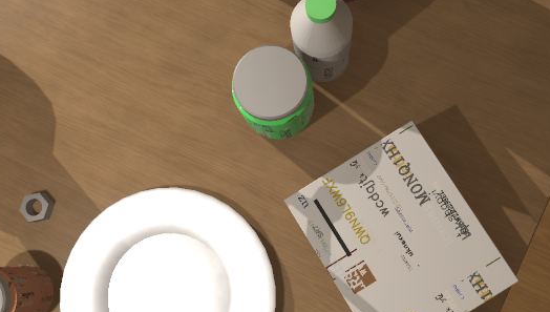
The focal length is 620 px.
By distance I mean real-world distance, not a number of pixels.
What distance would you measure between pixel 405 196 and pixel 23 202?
45.4 centimetres

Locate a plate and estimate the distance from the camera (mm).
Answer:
(167,298), 740 mm

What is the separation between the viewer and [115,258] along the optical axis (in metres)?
0.751

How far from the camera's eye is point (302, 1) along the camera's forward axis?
2.140 ft

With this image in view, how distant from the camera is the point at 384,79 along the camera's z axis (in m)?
0.759

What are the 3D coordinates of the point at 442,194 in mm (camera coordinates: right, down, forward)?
(182, 42, 674)

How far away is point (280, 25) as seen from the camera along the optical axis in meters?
0.780

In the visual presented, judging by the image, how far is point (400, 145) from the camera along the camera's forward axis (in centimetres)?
68.5

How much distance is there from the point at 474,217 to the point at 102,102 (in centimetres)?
46.7

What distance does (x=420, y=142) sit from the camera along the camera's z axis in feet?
2.244

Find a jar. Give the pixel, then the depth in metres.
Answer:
(273,91), 0.654 metres

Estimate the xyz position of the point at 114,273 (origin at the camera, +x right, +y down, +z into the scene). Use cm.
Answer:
(-19.2, 14.1, 75.0)

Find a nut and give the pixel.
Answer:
(28, 207)

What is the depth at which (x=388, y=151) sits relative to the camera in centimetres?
68.6

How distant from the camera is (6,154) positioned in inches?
31.00

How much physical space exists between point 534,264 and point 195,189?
885 millimetres
